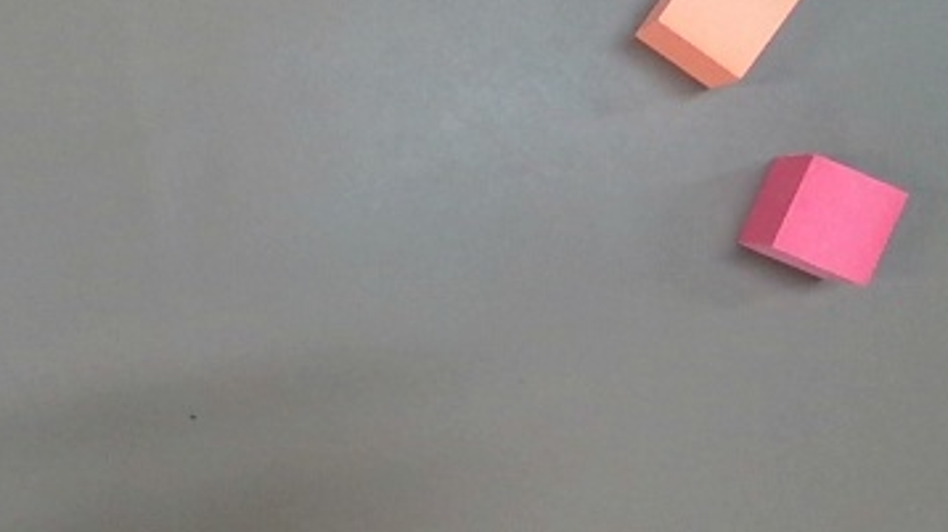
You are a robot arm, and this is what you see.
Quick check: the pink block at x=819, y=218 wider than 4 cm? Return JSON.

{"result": true}

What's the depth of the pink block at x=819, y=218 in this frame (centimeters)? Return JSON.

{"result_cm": 60.0}

